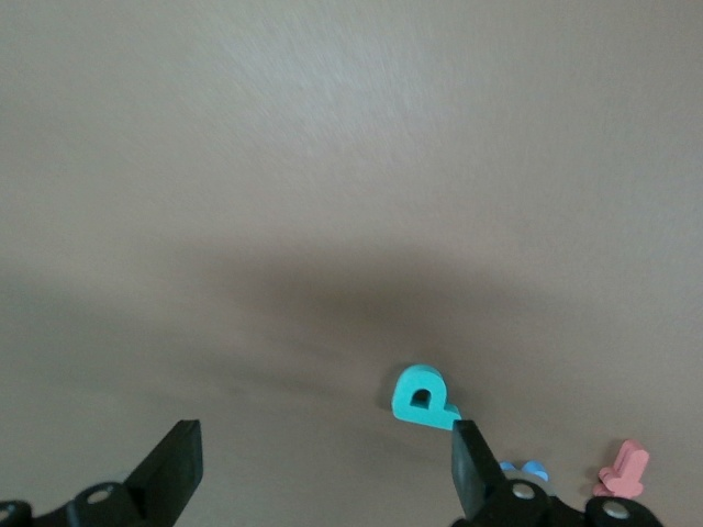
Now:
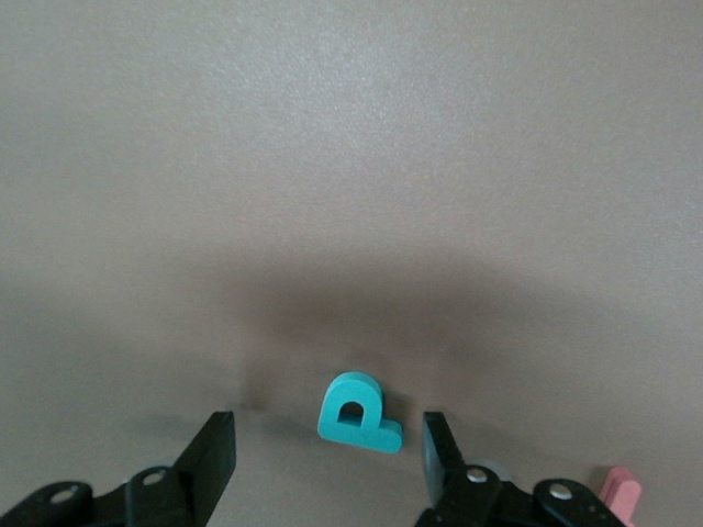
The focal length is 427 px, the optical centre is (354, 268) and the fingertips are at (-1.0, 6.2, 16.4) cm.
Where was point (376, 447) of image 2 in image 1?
[442, 426]
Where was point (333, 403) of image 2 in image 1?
[405, 390]
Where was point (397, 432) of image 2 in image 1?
[457, 413]
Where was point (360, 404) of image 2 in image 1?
[429, 391]
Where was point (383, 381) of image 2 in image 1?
[446, 372]
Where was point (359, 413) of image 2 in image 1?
[427, 398]
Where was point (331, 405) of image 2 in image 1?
[403, 392]
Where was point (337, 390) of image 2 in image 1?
[408, 379]
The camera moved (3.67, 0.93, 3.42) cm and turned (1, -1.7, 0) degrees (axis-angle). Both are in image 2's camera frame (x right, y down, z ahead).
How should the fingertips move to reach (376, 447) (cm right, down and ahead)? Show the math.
Match in image 1: (442, 426)
Lens distortion: small
With the camera's turn undone = (442, 426) rotated by (-1, 1.7, 0) degrees = (456, 436)
Disparity in x = 456 − 376 = 80 px
Pixels from centre = 456 − 354 = 102 px
Depth = (focal length × move right − pixels from centre × move ahead) ÷ disparity = (427 × 3.67 − 102 × 3.42) ÷ 80 = (1567.09 − 348.84) ÷ 80 = 1218.25 ÷ 80 = 15.2 cm
Right of the camera = (x − centre x) × depth ÷ focal length = (376 − 354) × 15.2 ÷ 427 = 0.8 cm
Down from the camera = (y − centre y) × depth ÷ focal length = (447 − 268) × 15.2 ÷ 427 = 6.4 cm
From the fingertips = (right, down, depth) − fingertips = (0.8, 6.4, 15.2) − (-1.0, 6.2, 16.4) = (1.8, 0.2, -1.2) cm
Between the fingers? yes
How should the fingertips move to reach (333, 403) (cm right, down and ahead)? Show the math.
Match in image 1: (405, 390)
Lens distortion: small
With the camera's turn undone = (405, 390) rotated by (-1, 1.7, 0) degrees = (418, 399)
Disparity in x = 418 − 333 = 85 px
Pixels from centre = 418 − 354 = 64 px
Depth = (focal length × move right − pixels from centre × move ahead) ÷ disparity = (427 × 3.67 − 64 × 3.42) ÷ 85 = (1567.09 − 218.88) ÷ 85 = 1348.21 ÷ 85 = 15.9 cm
Right of the camera = (x − centre x) × depth ÷ focal length = (333 − 354) × 15.9 ÷ 427 = -0.8 cm
Down from the camera = (y − centre y) × depth ÷ focal length = (403 − 268) × 15.9 ÷ 427 = 5.0 cm
From the fingertips = (right, down, depth) − fingertips = (-0.8, 5.0, 15.9) − (-1.0, 6.2, 16.4) = (0.2, -1.2, -0.5) cm
Between the fingers? maybe
